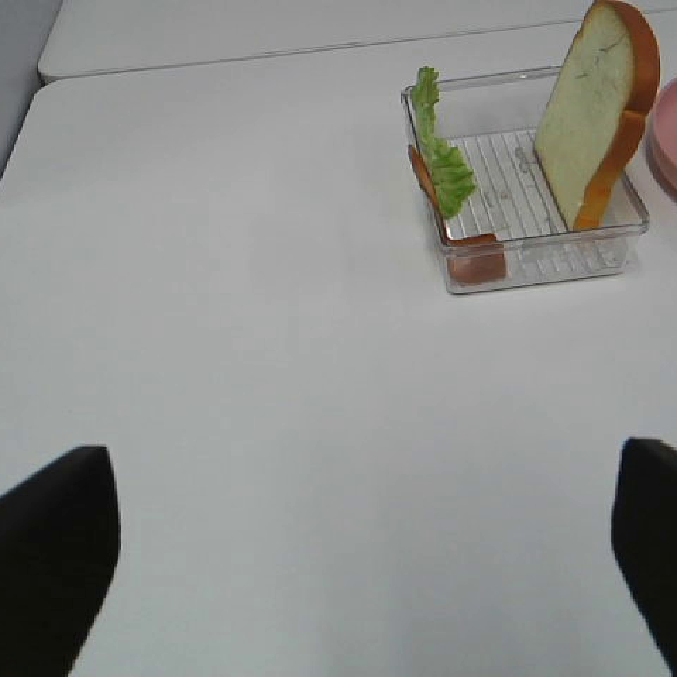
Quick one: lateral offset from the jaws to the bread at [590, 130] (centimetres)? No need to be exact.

Lining my fingers up with the bread at [590, 130] takes a sideways move of 16 cm to the right.

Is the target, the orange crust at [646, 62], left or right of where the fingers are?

In the photo, the orange crust at [646, 62] is found to the right of the gripper.

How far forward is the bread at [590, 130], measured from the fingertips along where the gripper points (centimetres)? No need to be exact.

For the fingertips to be even with the bread at [590, 130], the arm must advance 37 cm.

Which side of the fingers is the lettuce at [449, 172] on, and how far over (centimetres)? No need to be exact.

The horizontal offset in the image from the tool tip to the lettuce at [449, 172] is 7 cm to the right.

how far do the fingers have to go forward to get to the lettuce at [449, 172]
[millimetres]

In the pointing direction, the distance still to close between the jaws and the lettuce at [449, 172] is 402 mm.

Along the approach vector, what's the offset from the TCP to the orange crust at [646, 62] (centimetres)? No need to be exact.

Along where the gripper points, the separation between its tips and the orange crust at [646, 62] is 33 cm.

